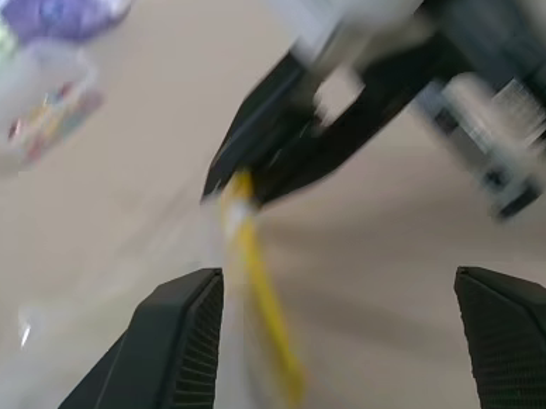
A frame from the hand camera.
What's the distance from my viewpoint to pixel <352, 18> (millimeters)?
Roughly 112 mm from the viewpoint.
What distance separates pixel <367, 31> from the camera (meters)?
0.120 m from the camera.
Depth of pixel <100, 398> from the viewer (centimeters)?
6.4 cm from the camera.
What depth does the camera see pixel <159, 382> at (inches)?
Estimated at 2.5 in.
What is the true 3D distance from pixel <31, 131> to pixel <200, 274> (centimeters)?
It comes to 40.8 cm.
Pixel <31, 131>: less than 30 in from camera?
Yes.
